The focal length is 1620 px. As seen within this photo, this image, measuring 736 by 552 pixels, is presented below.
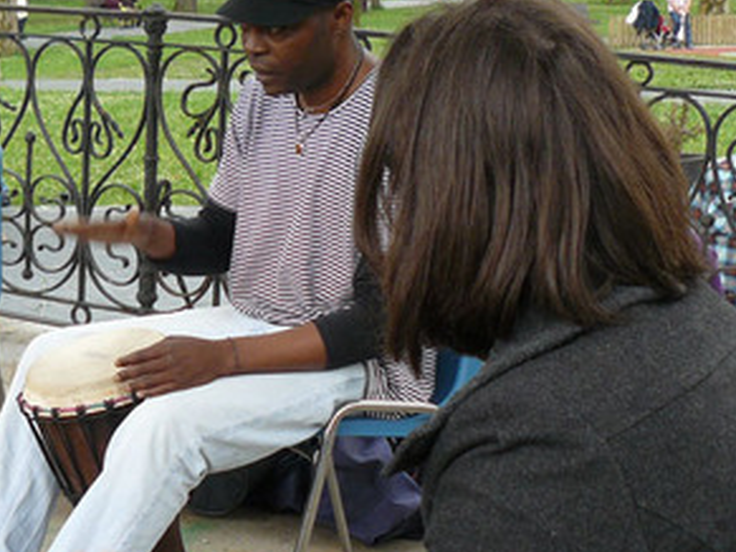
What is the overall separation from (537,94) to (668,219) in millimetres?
172

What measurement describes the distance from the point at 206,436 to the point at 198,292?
2.91m

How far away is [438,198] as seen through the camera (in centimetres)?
148

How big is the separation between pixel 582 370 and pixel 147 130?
15.3 feet

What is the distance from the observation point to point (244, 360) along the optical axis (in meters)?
3.22

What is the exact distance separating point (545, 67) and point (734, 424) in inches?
14.1

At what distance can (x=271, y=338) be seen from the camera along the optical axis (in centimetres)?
325

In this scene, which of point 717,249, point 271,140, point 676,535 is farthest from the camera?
point 717,249

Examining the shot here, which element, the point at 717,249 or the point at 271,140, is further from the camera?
the point at 717,249

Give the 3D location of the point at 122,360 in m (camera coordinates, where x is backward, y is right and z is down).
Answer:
(-3.12, -0.48, 0.16)

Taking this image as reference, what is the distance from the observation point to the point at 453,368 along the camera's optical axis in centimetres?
359

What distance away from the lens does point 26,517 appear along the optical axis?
3282 millimetres

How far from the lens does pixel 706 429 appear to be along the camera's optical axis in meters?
1.40

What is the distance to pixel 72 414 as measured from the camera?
3.08 metres

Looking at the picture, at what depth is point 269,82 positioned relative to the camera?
351 cm

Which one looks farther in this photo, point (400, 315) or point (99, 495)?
point (99, 495)

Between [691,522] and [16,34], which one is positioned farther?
[16,34]

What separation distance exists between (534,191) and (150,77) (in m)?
4.58

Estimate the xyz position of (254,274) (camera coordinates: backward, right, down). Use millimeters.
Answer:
(-3628, -254, -3)

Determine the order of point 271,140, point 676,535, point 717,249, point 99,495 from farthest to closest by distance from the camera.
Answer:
point 717,249, point 271,140, point 99,495, point 676,535

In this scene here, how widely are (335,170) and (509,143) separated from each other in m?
2.01

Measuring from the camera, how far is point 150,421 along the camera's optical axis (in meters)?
3.05

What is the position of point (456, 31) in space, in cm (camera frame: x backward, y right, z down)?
(-156, 8, -23)
